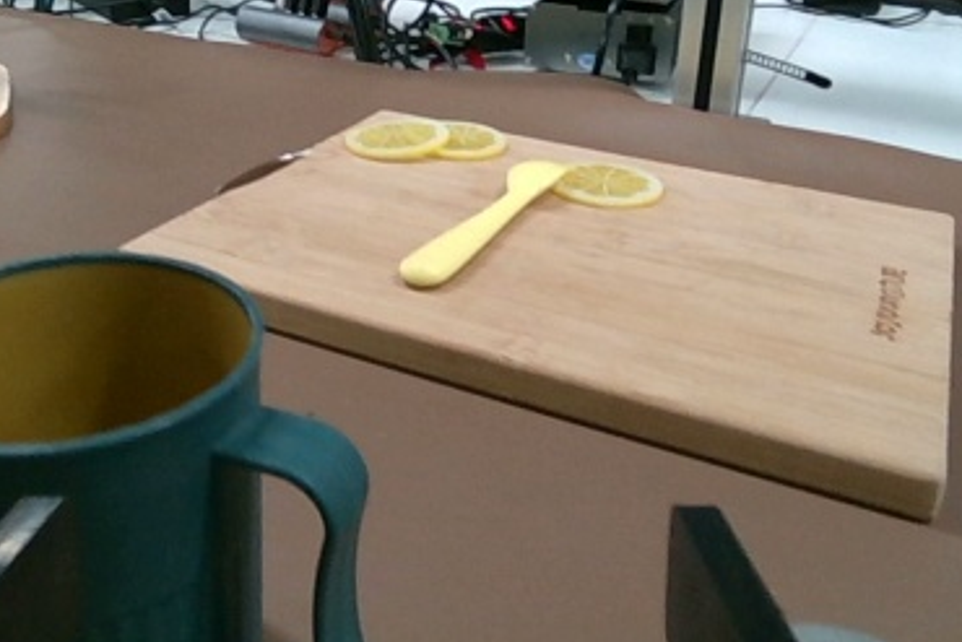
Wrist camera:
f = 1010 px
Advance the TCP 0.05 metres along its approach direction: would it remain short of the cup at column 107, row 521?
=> No.
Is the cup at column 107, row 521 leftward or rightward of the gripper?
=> Left.
